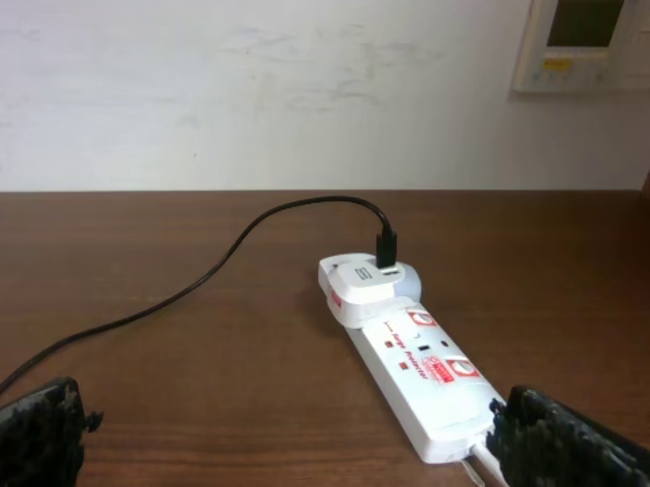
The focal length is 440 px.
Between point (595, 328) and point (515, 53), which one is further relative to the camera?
point (515, 53)

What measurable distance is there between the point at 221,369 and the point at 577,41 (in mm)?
564

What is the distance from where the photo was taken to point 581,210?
613mm

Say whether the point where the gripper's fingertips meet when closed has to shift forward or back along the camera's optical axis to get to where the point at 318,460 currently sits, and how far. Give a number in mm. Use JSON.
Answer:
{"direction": "forward", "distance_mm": 173}

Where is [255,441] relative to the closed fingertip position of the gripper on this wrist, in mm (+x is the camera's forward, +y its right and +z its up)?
(181, -38, -91)

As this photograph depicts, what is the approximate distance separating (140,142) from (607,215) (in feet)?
2.058

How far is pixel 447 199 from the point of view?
0.623m

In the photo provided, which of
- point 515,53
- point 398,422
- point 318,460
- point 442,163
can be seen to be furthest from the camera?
point 442,163

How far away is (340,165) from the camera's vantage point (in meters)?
0.615

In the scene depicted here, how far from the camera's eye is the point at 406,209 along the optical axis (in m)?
0.590

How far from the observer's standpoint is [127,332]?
0.354 metres

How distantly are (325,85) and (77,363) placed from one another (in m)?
0.421

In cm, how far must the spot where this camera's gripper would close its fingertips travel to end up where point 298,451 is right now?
20.1

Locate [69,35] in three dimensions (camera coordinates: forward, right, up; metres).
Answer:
(0.495, -0.301, 0.245)

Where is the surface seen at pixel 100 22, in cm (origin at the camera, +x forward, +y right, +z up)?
(49.2, -26.1, 25.8)

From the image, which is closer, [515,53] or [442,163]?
[515,53]

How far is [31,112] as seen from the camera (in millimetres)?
530

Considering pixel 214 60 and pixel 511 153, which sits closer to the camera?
pixel 214 60

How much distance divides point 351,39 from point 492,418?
0.447 metres

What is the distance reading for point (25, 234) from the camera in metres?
0.483

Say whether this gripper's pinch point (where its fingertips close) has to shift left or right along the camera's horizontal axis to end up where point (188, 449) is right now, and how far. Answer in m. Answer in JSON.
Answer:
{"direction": "left", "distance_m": 0.078}

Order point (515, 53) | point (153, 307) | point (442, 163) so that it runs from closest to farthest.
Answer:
point (153, 307)
point (515, 53)
point (442, 163)

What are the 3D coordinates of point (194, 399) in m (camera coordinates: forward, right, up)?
(0.300, -0.091, -0.109)

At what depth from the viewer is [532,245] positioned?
0.522 meters

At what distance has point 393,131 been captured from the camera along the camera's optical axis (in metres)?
0.600

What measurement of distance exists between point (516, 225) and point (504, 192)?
0.102 metres

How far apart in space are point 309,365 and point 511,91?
1.529ft
